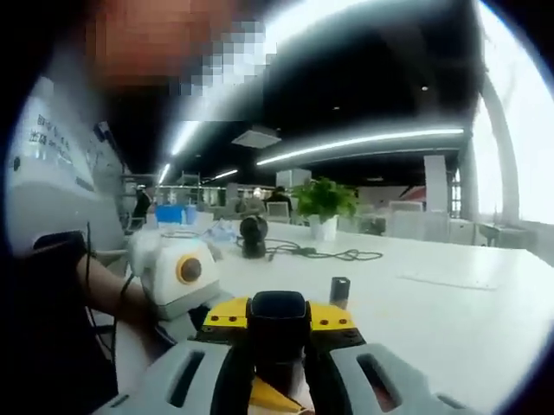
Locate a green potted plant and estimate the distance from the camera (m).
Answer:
(324, 206), 0.870 m

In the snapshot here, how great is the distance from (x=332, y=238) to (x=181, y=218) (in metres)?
1.16

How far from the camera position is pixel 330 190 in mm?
856

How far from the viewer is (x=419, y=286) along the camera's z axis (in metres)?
0.32

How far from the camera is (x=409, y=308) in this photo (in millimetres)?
247

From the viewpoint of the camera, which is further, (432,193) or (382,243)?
(432,193)

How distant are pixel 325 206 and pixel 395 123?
3.33 meters

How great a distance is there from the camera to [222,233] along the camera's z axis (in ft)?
2.67

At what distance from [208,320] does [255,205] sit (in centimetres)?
508.7

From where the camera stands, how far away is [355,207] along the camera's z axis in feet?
2.86

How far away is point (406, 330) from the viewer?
0.617 feet

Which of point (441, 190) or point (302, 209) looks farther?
point (441, 190)

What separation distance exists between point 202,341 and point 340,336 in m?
0.06

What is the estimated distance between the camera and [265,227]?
624mm

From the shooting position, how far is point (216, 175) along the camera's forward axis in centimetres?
552.5

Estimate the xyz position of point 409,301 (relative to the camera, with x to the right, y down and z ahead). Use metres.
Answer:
(0.242, 0.171, 0.270)

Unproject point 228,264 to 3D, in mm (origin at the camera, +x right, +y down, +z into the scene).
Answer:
(-174, 150, 516)

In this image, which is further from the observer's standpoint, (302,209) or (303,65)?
(303,65)
